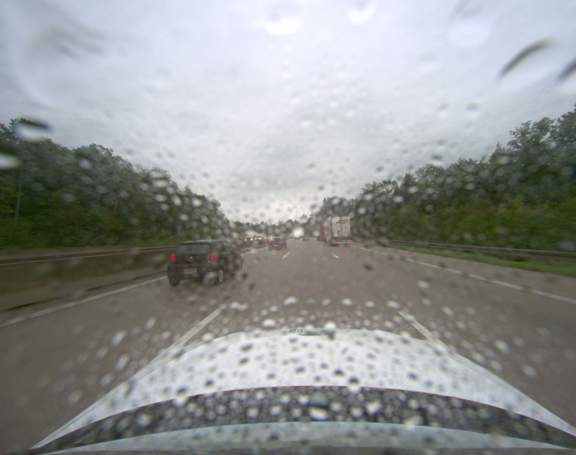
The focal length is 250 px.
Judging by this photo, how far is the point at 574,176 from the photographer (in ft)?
98.3

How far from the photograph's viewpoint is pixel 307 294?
21.1 feet

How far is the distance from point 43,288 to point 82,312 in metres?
2.12

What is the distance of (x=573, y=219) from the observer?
1199 centimetres

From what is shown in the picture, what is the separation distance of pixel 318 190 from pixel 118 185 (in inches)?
2709

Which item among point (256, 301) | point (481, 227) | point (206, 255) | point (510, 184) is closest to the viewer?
point (256, 301)

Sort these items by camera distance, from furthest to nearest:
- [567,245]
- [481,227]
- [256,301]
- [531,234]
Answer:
[481,227]
[531,234]
[567,245]
[256,301]

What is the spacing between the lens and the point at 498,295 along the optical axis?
5.70 m

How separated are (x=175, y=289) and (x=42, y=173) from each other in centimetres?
8581

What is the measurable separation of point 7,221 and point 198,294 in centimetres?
5764

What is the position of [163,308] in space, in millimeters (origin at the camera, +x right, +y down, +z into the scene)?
(-2870, 1864, 6047)

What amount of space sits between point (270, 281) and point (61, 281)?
18.4 feet

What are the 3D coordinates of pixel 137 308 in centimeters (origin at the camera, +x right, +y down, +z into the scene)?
(-348, 187, 613)

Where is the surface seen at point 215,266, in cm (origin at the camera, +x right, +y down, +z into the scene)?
(-183, 98, 659)

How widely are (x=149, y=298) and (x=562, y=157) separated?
148 ft

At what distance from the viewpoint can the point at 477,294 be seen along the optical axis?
19.2 ft

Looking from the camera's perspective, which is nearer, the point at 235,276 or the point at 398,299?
the point at 398,299

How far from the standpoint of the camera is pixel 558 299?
5059 millimetres

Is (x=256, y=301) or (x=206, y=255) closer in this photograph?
(x=256, y=301)

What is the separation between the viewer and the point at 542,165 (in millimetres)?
40754

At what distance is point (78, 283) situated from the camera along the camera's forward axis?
7.65m

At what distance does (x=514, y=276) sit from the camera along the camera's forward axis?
7.80 m
